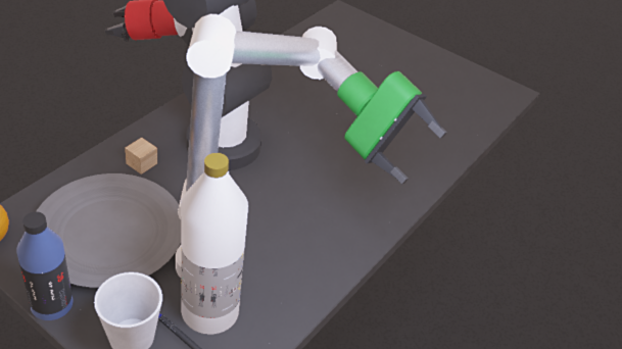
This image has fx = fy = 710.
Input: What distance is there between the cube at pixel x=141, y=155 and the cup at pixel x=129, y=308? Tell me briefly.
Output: 0.32 meters or so.
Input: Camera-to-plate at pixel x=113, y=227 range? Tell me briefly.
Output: 1.17 meters or so.
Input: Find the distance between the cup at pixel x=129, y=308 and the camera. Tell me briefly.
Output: The camera is 1.03 meters from the cup at pixel x=129, y=308.
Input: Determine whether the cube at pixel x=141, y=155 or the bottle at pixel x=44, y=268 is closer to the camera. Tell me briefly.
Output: the bottle
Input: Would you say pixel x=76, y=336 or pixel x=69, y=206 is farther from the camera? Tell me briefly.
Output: That would be pixel x=69, y=206.
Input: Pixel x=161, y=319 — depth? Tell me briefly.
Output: 1.05 meters or so.
